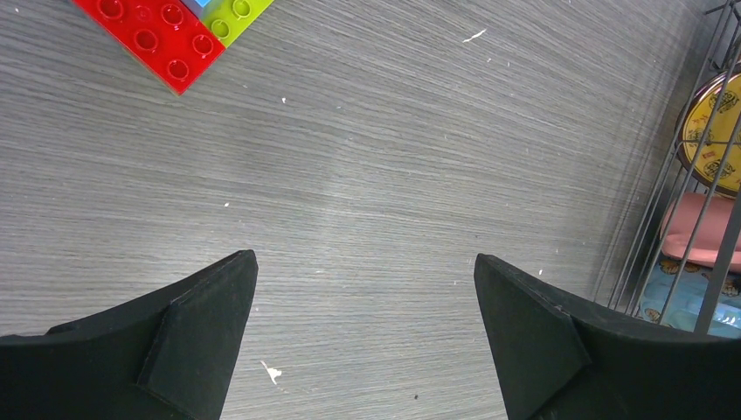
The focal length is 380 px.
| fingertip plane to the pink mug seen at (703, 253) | 5.1 in |
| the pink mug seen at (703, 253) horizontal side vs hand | right |
